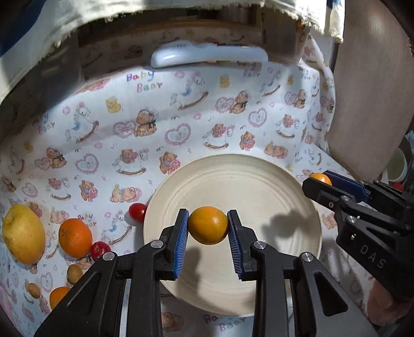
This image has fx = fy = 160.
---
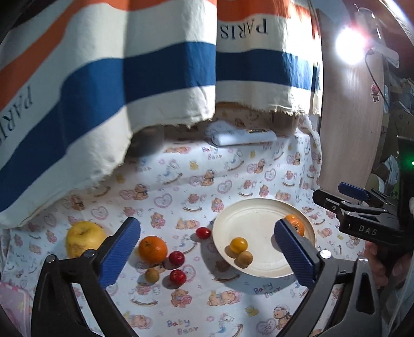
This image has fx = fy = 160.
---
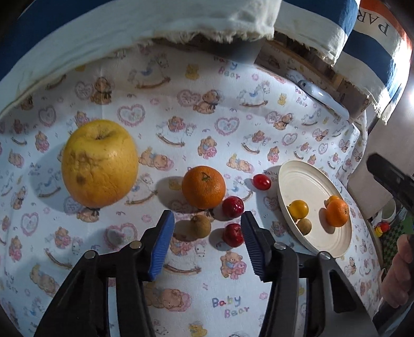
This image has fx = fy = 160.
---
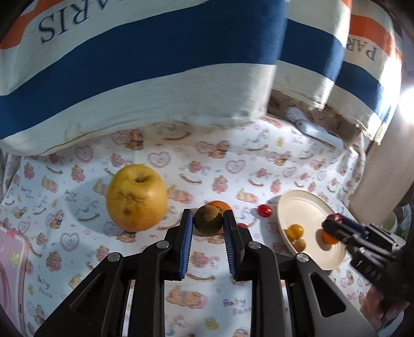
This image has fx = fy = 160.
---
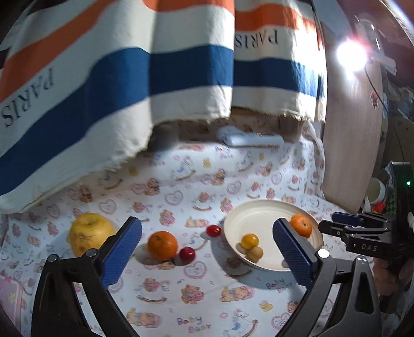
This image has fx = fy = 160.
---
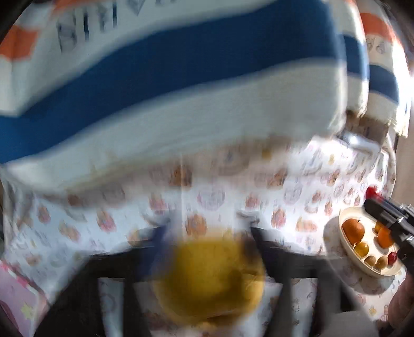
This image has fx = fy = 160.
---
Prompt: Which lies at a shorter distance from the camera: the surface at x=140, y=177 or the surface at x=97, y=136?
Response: The surface at x=97, y=136

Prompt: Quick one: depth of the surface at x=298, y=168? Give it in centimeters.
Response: 22.1 centimeters

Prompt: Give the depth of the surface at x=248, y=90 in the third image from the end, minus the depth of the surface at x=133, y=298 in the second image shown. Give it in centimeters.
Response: -5.9 centimeters

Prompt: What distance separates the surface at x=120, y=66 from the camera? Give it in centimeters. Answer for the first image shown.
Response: 17.5 centimeters

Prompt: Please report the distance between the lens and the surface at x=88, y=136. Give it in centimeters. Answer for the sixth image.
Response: 11.5 centimeters

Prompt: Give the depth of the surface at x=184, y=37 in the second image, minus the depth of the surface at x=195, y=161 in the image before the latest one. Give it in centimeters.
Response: -14.0 centimeters

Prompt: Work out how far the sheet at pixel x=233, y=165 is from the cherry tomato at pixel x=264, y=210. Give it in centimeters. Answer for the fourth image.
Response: 9.9 centimeters

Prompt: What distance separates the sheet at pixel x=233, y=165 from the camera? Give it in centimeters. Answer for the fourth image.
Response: 28.5 centimeters

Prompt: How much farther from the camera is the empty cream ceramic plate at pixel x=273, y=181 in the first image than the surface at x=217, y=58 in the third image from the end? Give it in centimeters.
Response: 11.5 centimeters

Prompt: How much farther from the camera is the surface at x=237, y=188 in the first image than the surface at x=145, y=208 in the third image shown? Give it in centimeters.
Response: 4.0 centimeters

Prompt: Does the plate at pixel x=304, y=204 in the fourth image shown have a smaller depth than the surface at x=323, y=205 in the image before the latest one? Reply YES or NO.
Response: YES

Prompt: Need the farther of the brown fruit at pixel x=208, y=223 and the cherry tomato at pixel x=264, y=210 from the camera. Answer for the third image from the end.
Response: The cherry tomato

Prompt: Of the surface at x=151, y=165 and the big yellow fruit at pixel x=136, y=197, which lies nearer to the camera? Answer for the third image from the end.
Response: The big yellow fruit at pixel x=136, y=197

